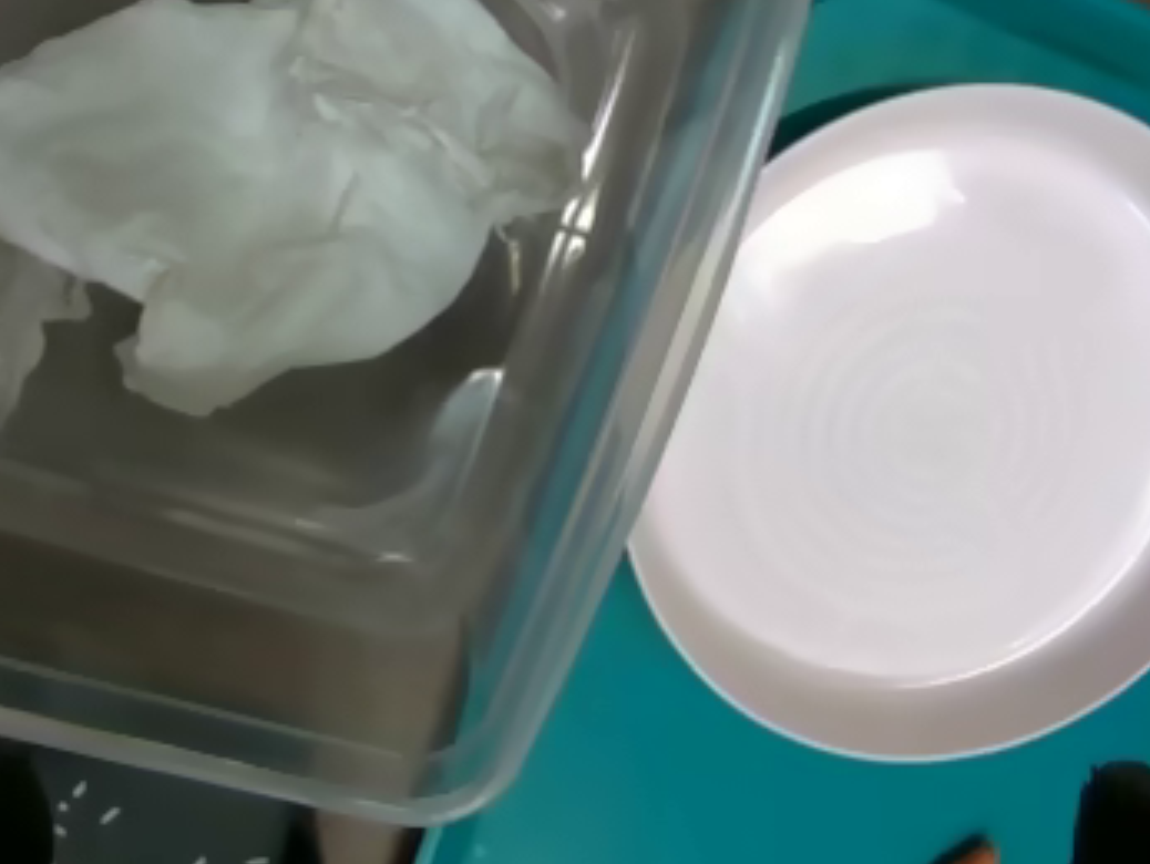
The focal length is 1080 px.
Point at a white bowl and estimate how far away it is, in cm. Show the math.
Position in the image: (965, 476)
Edges: (863, 756), (1096, 105)
Apparent size = sqrt((1096 - 863)**2 + (756 - 105)**2) = 691 px
Physical size ~ 18.7 cm
Depth = focal length * physical size / apparent size = 1080 * 18.7 / 691 = 29.2 cm
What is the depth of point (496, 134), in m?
0.246
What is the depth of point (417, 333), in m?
0.281
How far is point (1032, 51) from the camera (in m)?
0.283
